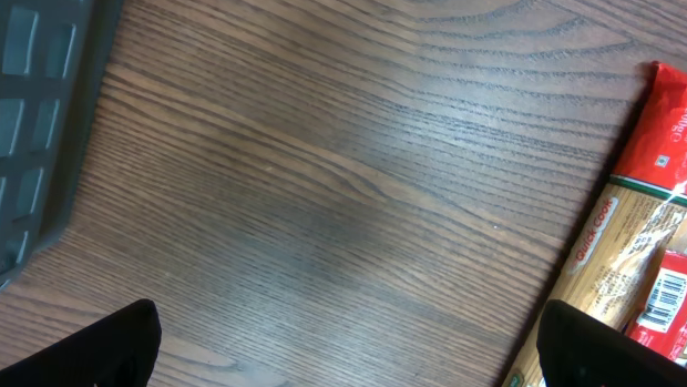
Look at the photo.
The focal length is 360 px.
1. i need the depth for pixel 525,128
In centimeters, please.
About 21 centimeters
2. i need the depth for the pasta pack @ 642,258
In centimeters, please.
About 20 centimeters
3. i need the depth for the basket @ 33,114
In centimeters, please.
About 16 centimeters
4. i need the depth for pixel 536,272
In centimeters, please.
About 23 centimeters
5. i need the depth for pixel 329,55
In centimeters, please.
About 21 centimeters
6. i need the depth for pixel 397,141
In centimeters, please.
About 22 centimeters
